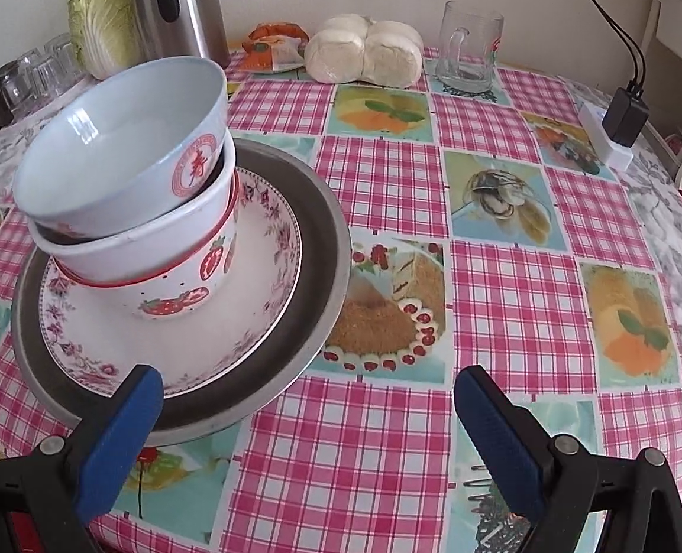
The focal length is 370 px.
extra camera distance the power strip located at (604, 143) compared to the tilted pale bowl located at (118, 144) - 19.3cm.
further back: the strawberry bowl located at (183, 292) or the snack packet located at (275, 46) - The snack packet.
camera depth of the metal plate located at (307, 286) - 19.6cm.
the floral plate located at (260, 286) camera distance - 22.2cm.
deeper of the white bowl located at (142, 238) and point (174, 325) - Point (174, 325).
foreground pick, point (158, 289) vs point (438, 344) - Point (158, 289).
point (156, 247) ↔ the power strip located at (604, 143) distance - 50.2cm.
